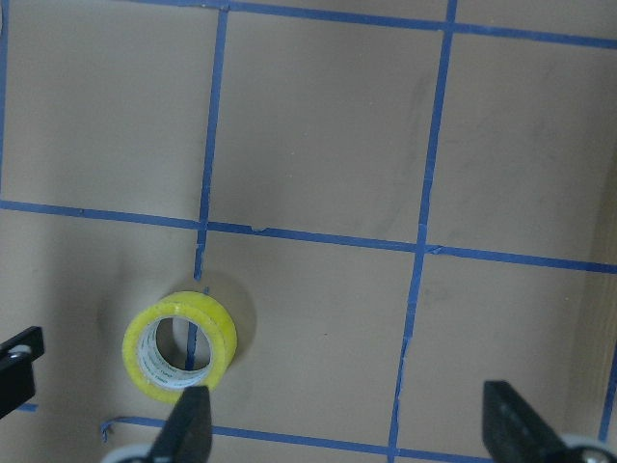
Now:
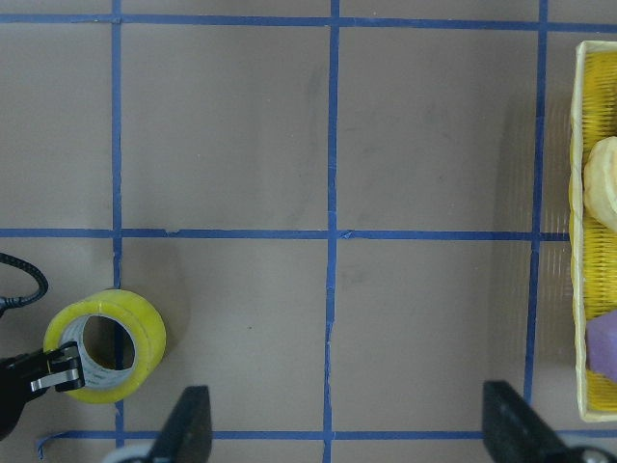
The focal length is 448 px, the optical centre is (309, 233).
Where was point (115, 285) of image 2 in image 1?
[195, 279]
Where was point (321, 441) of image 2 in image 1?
[384, 456]
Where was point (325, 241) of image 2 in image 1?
[412, 255]
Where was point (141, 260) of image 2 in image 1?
[223, 255]
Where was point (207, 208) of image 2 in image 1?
[295, 209]
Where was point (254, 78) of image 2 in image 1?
[358, 79]
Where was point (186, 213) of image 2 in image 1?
[273, 212]
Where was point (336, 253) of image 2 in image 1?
[422, 268]
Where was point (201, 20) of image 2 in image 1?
[309, 15]
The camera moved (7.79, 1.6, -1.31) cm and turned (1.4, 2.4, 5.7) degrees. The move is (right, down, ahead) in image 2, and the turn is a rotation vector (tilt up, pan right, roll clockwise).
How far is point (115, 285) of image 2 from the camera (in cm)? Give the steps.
In image 1: (195, 279)
Lens distortion: small
Corrected for the turn = (195, 279) rotated by (-1.4, -2.4, -5.7) degrees = (180, 303)
Parallax in x = 180 − 115 = 65 px
Pixels from centre = 180 − 309 = -129 px
Depth = (focal length × move right − pixels from centre × move ahead) ÷ parallax = (448 × 7.79 − (-129) × (-1.31)) ÷ 65 = (3489.92 − 168.99) ÷ 65 = 3320.93 ÷ 65 = 51.1 cm
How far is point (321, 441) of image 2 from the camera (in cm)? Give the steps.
In image 1: (384, 456)
Lens distortion: small
Corrected for the turn = (384, 456) rotated by (-1.4, -2.4, -5.7) degrees = (388, 460)
Parallax in x = 388 − 321 = 67 px
Pixels from centre = 388 − 309 = 79 px
Depth = (focal length × move right − pixels from centre × move ahead) ÷ parallax = (448 × 7.79 − 79 × (-1.31)) ÷ 67 = (3489.92 − (-103.49)) ÷ 67 = 3593.41 ÷ 67 = 53.6 cm
